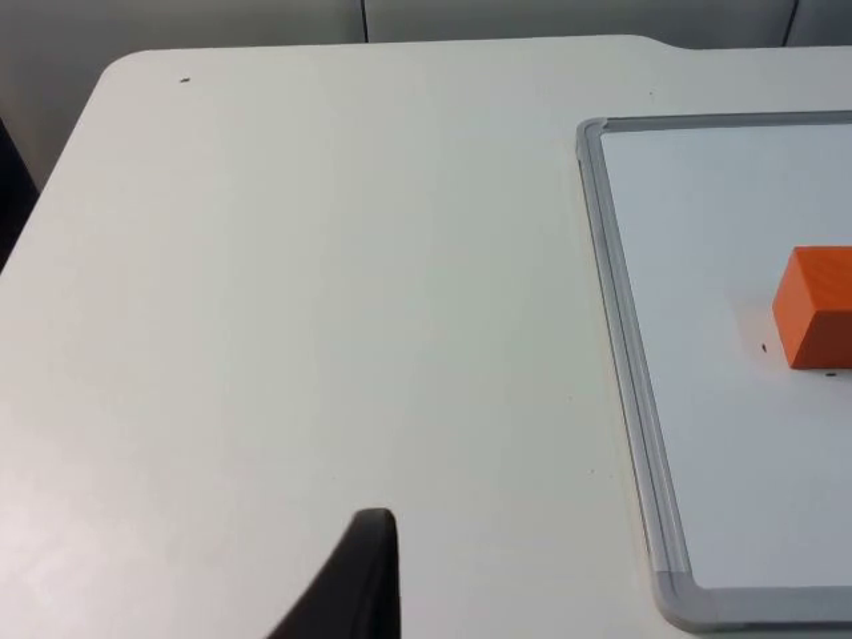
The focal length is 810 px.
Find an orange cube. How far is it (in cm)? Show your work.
Pixel: (812, 306)
Opposite edges: (812, 246), (812, 368)
Size in pixels = 368 - 246 = 122 px
True size: about 6.9 cm
Depth = focal length * true size / size in pixels = 810 * 6.9 / 122 = 45.8 cm
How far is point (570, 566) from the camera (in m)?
0.406
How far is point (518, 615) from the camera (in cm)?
39.0
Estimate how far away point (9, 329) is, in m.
0.521
